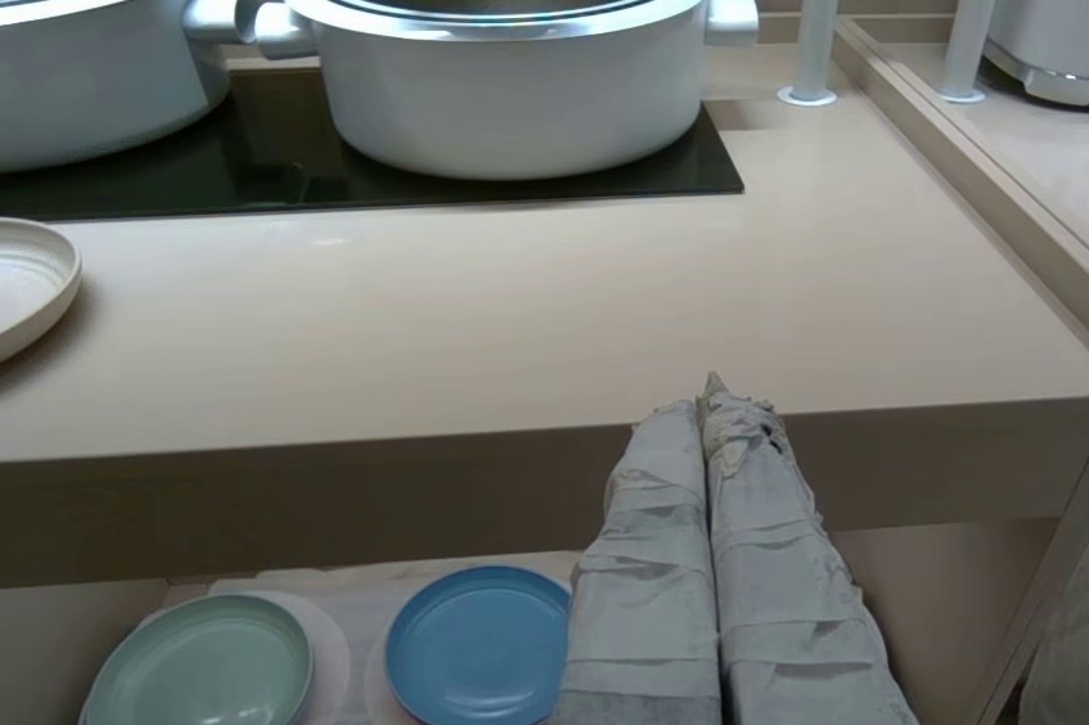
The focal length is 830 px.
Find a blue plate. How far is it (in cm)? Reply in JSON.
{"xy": [478, 631], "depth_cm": 83.3}
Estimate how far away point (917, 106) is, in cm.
71.3
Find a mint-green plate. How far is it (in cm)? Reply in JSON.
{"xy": [198, 696], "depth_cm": 77.9}
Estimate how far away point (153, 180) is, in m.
0.652
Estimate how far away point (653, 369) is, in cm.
46.1
